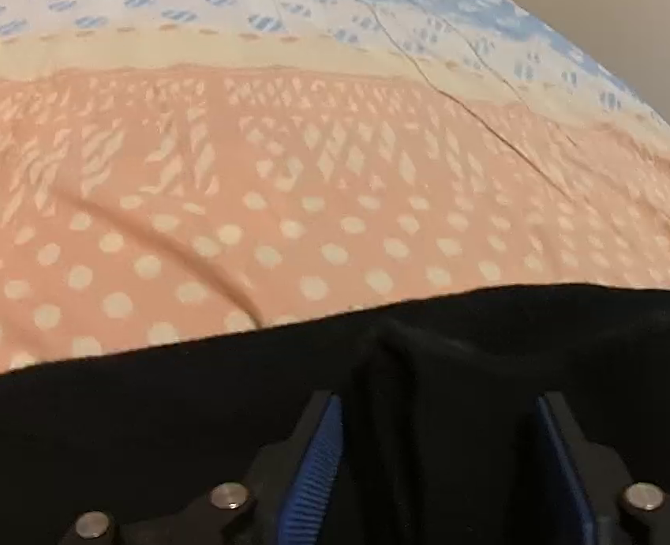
Say the depth of the wide bed seen at (214, 183).
Answer: Roughly 19.7 centimeters
Camera-to-black pants seen at (135, 452) range?
Answer: Roughly 10.5 centimeters
Could you estimate how far the point at (351, 415) is from the camera?
Answer: Roughly 12.1 centimeters
Please estimate how far the wide bed seen at (214, 183) lies from the black pants seen at (135, 452).
Answer: Roughly 12.1 centimeters
What's the camera's distance to the point at (253, 39)?
Answer: Roughly 34.0 centimeters
